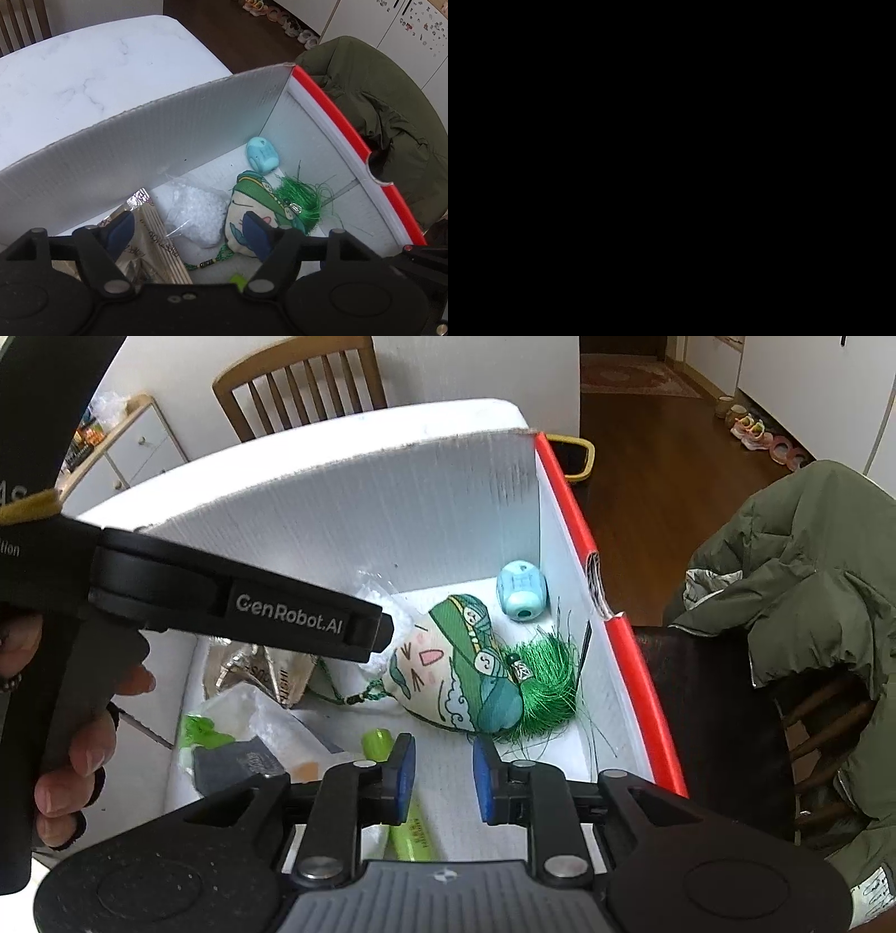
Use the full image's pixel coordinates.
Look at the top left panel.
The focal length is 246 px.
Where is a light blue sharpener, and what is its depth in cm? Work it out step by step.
Position in the image: (263, 154)
Endpoints: (251, 138), (271, 171)
Size in pixels = sqrt((271 - 251)^2 + (171 - 138)^2) = 39 px
Physical size ≈ 3.8 cm
Depth = focal length * physical size / size in pixels = 246 * 3.8 / 39 = 24.0 cm
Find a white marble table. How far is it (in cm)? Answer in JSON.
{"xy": [48, 83], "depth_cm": 27.5}
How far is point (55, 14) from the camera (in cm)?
79.2
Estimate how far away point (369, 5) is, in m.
0.985
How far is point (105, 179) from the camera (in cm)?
16.5
